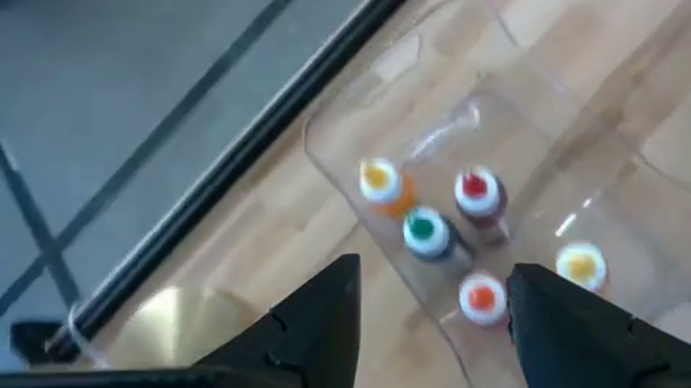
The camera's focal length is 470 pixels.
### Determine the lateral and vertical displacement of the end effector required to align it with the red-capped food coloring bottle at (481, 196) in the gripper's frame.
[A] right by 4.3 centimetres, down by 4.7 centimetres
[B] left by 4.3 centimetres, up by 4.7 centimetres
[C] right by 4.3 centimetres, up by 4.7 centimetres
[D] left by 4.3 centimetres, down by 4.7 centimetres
A

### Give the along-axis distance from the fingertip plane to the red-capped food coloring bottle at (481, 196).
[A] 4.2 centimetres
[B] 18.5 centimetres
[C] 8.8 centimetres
B

